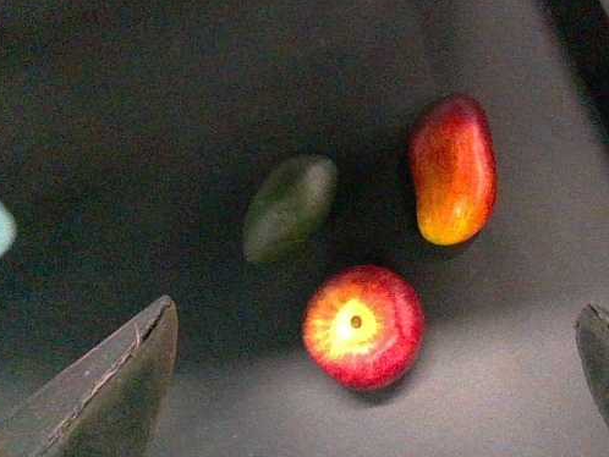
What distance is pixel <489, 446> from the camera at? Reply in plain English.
Pixel <489, 446> sits 0.321 m from the camera.
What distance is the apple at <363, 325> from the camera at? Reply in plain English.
The apple at <363, 325> sits 0.303 m from the camera.
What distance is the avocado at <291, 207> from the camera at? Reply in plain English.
The avocado at <291, 207> sits 0.363 m from the camera.
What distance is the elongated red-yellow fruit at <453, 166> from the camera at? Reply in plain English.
The elongated red-yellow fruit at <453, 166> sits 0.344 m from the camera.
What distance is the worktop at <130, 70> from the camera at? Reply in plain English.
The worktop at <130, 70> sits 0.513 m from the camera.
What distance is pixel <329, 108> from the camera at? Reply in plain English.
Pixel <329, 108> sits 0.441 m from the camera.
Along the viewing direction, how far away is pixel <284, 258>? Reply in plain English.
In camera coordinates, pixel <284, 258> has a depth of 0.395 m.
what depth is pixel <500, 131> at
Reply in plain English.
From the lens, pixel <500, 131> is about 0.395 m away.
